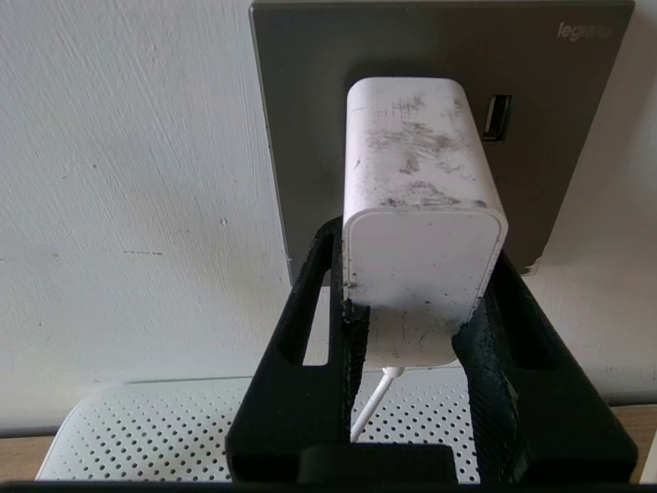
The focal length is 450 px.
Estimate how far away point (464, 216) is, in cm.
8.1
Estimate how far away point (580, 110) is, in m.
0.12
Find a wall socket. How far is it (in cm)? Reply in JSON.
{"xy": [525, 52], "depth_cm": 10.5}
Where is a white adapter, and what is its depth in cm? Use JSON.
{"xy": [422, 214], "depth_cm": 8.1}
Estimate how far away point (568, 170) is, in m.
0.13
